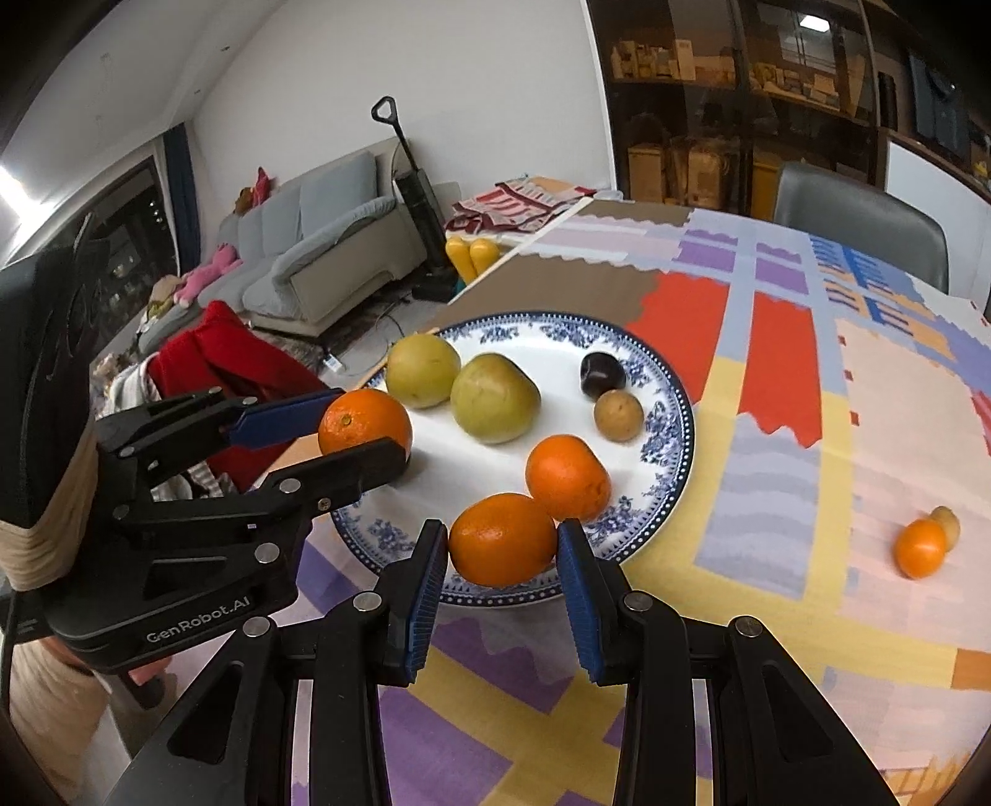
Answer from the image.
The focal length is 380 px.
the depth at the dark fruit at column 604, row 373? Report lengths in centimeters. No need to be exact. Roughly 21 centimeters from the viewpoint.
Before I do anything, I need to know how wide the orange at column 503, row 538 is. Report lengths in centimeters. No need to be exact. That'd be about 3 centimeters.
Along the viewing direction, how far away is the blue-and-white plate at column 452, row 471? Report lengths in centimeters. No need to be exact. 21 centimeters from the camera.
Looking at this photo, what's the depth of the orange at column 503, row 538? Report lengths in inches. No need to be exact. About 4 inches.
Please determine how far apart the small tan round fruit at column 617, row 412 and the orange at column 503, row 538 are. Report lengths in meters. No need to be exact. It's about 0.11 meters.
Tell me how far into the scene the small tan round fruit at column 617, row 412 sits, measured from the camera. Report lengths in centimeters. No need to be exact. It's 19 centimeters away.
